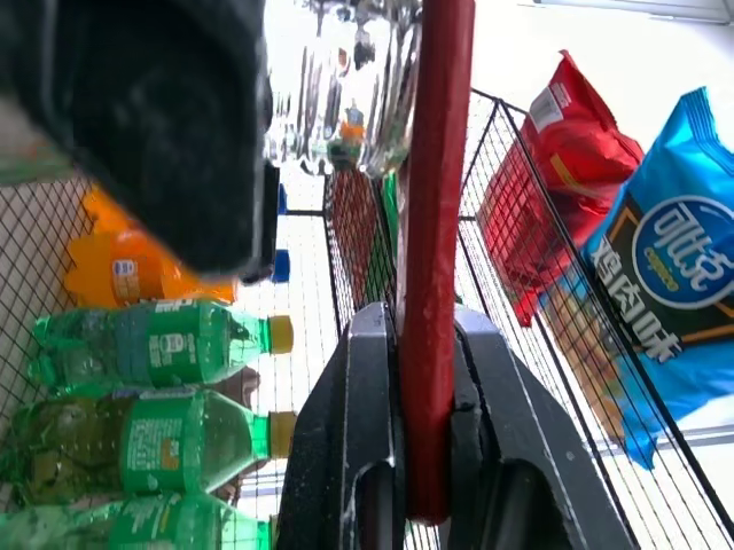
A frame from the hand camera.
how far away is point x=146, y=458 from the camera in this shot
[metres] 0.260 m, roughly.
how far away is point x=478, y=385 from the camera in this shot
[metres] 0.067 m, roughly.
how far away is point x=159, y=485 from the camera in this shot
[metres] 0.260 m, roughly.
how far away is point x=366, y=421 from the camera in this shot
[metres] 0.061 m, roughly.
